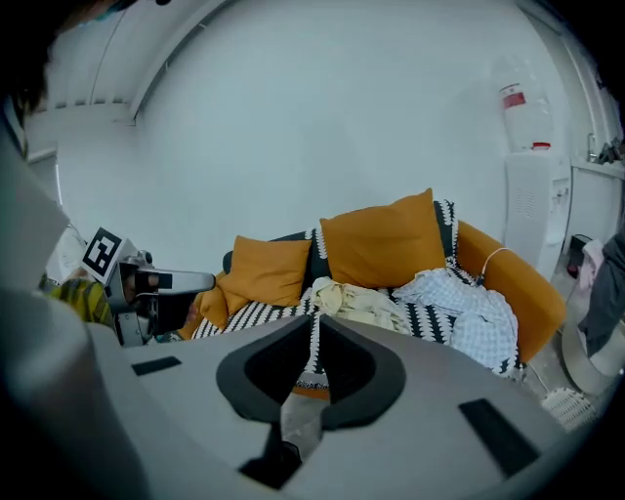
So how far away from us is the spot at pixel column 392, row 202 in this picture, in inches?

Close to 25.9 inches.

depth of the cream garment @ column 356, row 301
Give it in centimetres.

51.6 centimetres.

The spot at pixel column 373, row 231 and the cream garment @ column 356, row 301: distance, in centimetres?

roughly 27.5 centimetres

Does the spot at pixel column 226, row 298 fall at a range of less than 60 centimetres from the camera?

no

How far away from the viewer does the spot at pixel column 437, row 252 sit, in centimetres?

I'd say 47.2 centimetres.

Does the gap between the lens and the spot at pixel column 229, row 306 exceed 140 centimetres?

no

